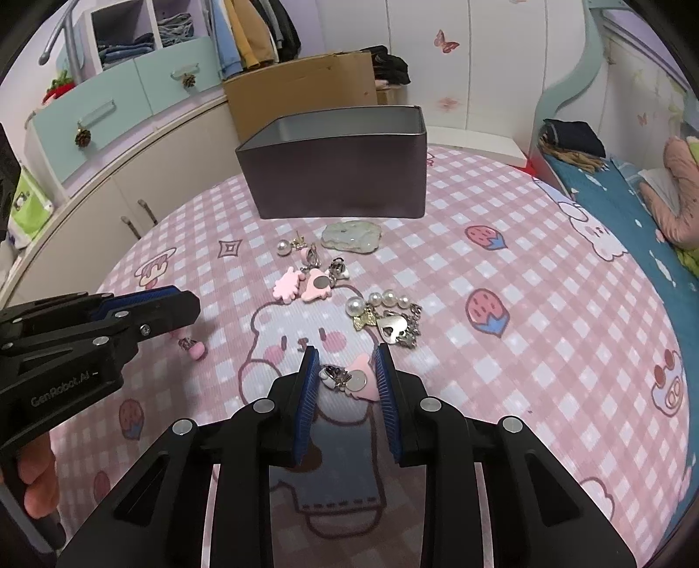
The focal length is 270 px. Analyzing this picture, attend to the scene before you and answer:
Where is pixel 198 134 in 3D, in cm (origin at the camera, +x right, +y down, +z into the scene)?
(-47.4, -50.7, 67.2)

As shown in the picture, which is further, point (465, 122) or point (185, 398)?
point (465, 122)

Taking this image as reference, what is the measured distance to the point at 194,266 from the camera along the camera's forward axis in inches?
7.88

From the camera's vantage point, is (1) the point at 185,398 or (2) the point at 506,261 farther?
(2) the point at 506,261

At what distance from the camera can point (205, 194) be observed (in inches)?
11.38

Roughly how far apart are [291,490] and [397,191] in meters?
0.193

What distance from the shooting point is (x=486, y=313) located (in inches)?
5.43

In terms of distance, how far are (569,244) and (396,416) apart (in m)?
0.202

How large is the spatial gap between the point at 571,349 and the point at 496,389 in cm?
5.8

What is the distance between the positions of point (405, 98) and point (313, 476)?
5.063 ft

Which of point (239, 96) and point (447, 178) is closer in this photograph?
point (447, 178)

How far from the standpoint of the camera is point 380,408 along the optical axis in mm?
116

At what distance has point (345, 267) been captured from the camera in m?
0.169

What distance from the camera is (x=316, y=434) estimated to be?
111 mm

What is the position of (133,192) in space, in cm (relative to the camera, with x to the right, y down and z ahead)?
(-56.6, -26.3, 52.5)

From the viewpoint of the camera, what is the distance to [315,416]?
0.384 ft

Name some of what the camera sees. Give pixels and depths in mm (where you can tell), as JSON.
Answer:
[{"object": "pearl stud", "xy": [284, 247], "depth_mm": 186}, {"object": "pink heart clip earring", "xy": [356, 380], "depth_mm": 125}, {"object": "open dark tin box", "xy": [345, 175], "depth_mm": 179}, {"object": "pearl-and-heart bracelet", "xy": [387, 315]}, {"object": "pale jade pendant", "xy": [352, 236], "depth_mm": 182}]

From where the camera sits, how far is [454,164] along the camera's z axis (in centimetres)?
25.1
